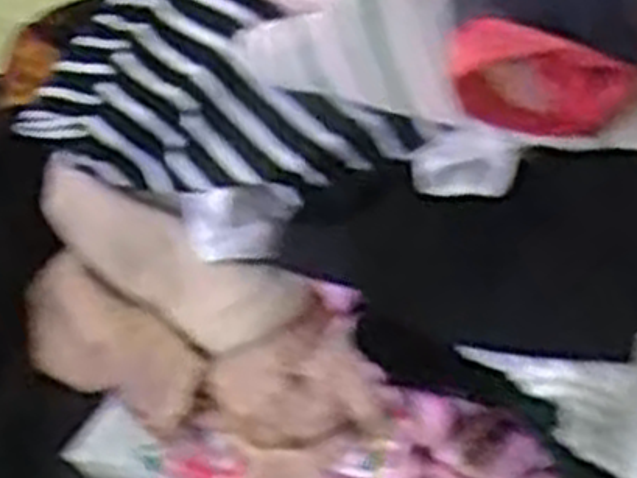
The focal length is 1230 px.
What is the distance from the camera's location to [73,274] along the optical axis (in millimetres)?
664

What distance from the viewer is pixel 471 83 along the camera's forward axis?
521 mm

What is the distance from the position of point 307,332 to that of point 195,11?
7.07 inches

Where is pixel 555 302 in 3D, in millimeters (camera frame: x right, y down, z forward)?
(105, 28, 594)

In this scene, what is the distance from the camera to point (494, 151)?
57.4cm

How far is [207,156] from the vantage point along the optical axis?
0.626 metres

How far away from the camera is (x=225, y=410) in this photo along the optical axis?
64.0cm

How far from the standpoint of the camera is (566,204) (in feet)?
1.893

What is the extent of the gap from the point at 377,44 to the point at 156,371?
8.14 inches

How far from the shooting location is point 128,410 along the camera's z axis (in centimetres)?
65.4

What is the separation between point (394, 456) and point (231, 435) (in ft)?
0.339

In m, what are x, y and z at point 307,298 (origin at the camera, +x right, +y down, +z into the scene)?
(-0.007, 0.029, 0.625)

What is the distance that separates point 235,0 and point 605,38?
185 mm

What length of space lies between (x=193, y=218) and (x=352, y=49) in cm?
12.1

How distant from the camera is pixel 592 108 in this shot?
54.1 cm

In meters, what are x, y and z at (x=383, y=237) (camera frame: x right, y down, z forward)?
(0.029, -0.001, 0.585)

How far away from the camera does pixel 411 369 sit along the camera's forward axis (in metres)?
0.591
